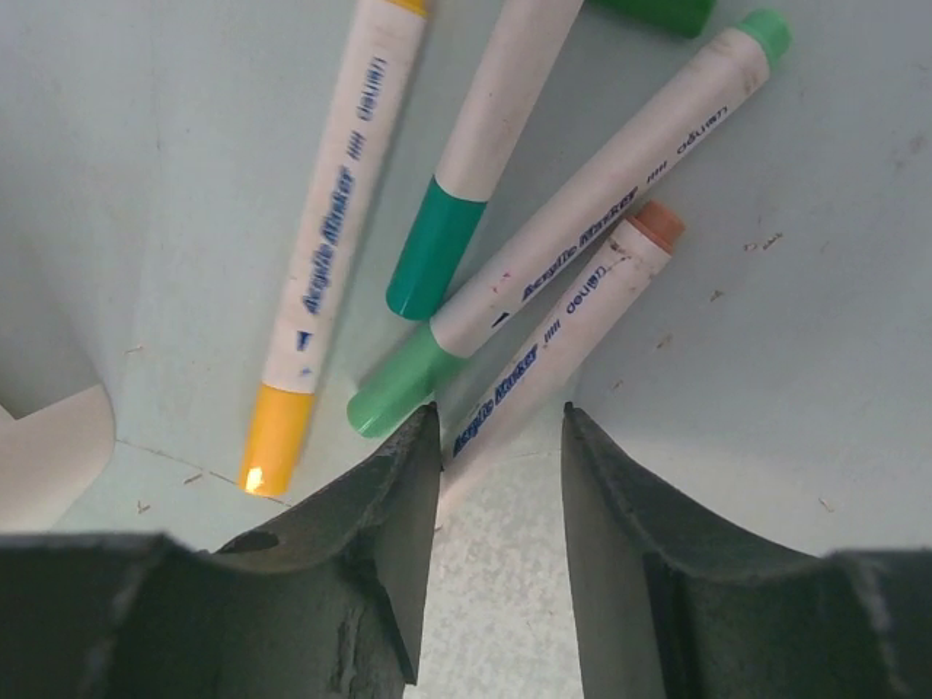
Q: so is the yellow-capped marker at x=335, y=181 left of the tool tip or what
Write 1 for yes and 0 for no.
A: 1
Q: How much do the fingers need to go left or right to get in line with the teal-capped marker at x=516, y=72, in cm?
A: right by 0.4
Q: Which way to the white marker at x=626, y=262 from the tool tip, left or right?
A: right
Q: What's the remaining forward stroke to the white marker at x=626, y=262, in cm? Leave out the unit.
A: 1.5
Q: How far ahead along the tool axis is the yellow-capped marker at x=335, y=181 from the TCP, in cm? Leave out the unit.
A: 3.2
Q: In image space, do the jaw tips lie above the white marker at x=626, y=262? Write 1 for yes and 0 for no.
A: 0
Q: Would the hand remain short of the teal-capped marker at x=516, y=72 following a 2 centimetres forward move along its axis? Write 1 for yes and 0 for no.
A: 1
